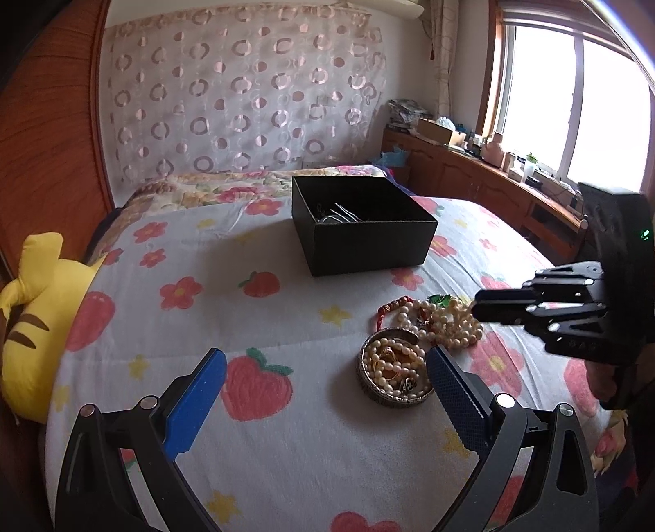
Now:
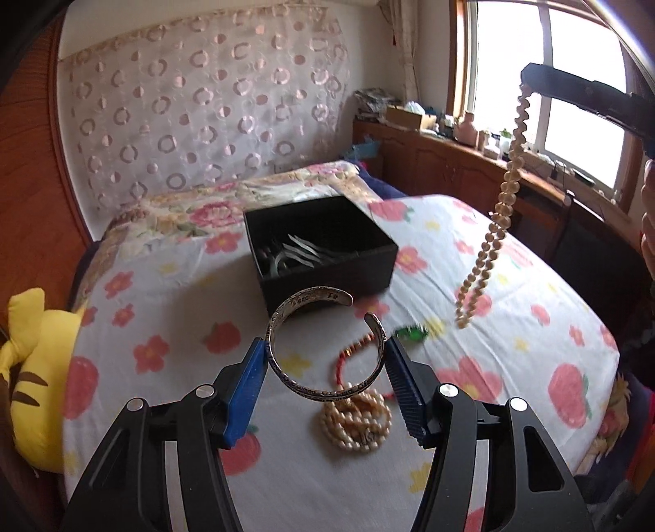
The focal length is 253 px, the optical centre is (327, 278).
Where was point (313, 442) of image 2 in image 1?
[350, 389]
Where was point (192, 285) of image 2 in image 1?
[230, 238]
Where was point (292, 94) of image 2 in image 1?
[328, 95]
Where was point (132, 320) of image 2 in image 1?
[162, 262]
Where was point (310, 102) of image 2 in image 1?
[345, 105]
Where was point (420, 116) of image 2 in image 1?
[450, 131]
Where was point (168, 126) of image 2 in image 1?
[203, 109]
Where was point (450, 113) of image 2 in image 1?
[480, 133]
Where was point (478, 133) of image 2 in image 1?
[504, 155]
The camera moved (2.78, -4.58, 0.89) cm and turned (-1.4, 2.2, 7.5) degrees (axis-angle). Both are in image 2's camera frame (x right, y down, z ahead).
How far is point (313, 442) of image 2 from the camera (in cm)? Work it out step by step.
Match in image 1: (350, 389)
Lens distortion: too large to triangulate
Depth by eye ≈ 14.7 cm
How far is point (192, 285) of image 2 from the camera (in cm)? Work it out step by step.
Match in image 1: (230, 238)
Lens distortion: too large to triangulate
Depth by eye ≈ 26.1 cm
